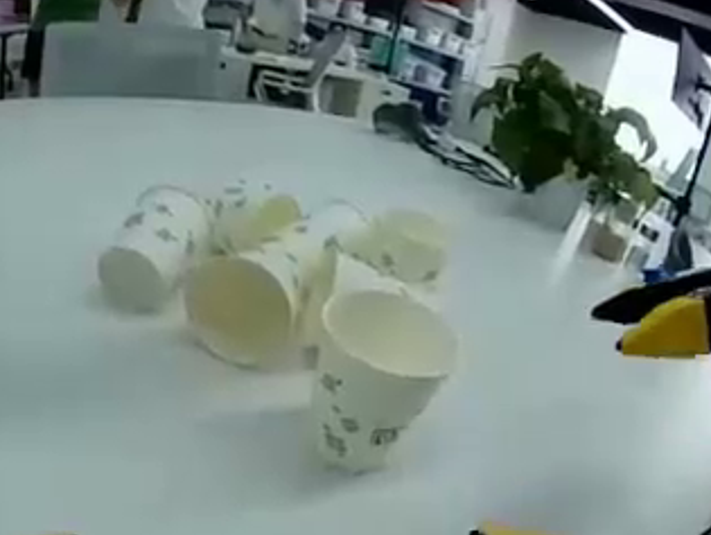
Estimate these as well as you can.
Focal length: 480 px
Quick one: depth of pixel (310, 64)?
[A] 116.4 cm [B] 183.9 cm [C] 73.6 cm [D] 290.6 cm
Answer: [D]
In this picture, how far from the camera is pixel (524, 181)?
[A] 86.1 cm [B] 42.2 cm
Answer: [A]
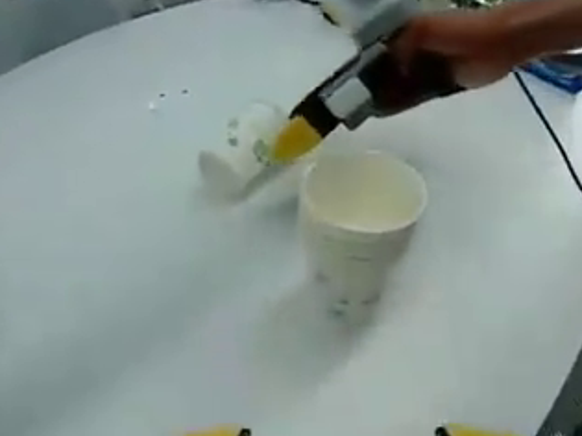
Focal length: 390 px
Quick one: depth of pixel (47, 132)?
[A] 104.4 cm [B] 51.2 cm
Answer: [B]
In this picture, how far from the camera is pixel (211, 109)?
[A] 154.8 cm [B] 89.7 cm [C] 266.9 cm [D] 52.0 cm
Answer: [D]
